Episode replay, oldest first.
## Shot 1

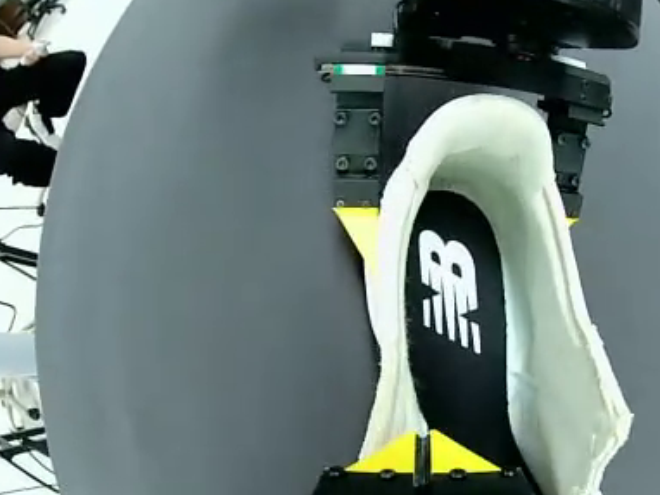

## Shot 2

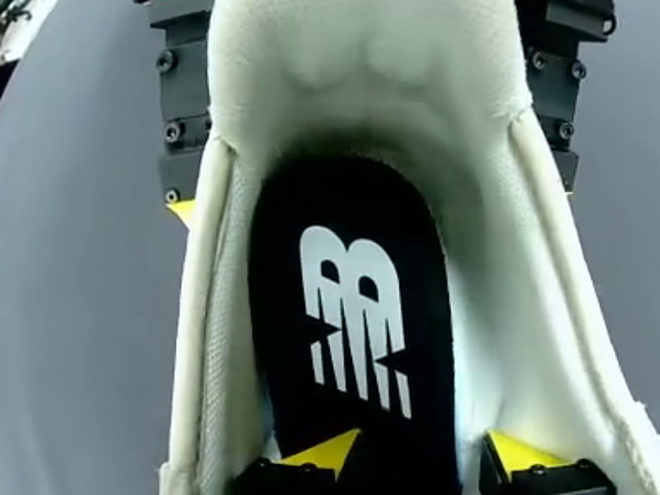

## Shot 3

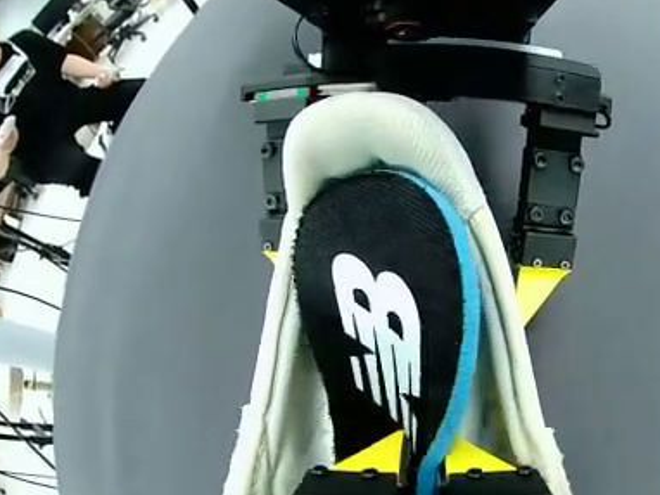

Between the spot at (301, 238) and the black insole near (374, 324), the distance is 33 millimeters.
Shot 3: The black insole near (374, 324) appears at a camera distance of 98 millimeters.
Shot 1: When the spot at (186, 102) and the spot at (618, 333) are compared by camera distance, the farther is the spot at (186, 102).
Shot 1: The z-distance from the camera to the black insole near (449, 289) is 161 millimeters.
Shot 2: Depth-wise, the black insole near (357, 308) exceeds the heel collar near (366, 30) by 49 millimeters.
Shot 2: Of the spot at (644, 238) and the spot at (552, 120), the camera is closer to the spot at (552, 120).
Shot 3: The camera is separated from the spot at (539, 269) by 115 millimeters.
